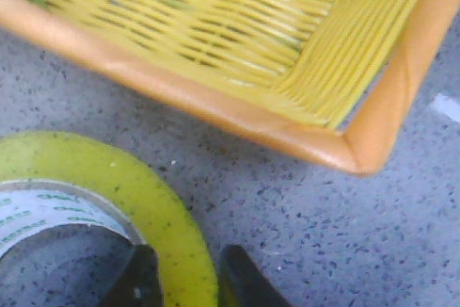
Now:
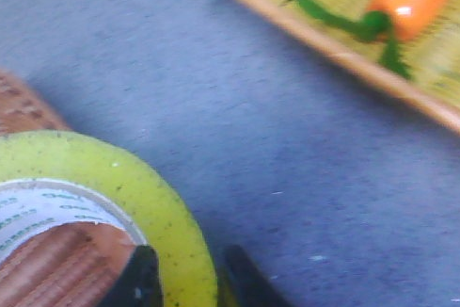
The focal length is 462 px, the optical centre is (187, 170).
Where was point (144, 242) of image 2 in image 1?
moved
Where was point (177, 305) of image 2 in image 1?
moved
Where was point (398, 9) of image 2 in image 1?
out of view
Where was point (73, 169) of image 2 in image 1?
moved
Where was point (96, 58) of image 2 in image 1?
out of view
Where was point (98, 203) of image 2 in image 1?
moved
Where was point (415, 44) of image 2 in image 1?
out of view
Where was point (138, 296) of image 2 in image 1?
on the gripper
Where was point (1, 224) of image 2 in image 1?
moved
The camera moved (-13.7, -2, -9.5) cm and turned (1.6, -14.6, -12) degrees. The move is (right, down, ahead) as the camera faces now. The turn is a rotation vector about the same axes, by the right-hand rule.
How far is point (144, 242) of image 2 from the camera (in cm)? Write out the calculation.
In image 1: it moved, so can't triangulate
Depth by eye: about 11.8 cm
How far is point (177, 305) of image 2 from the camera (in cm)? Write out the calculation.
In image 1: it moved, so can't triangulate
Depth by eye: about 11.0 cm
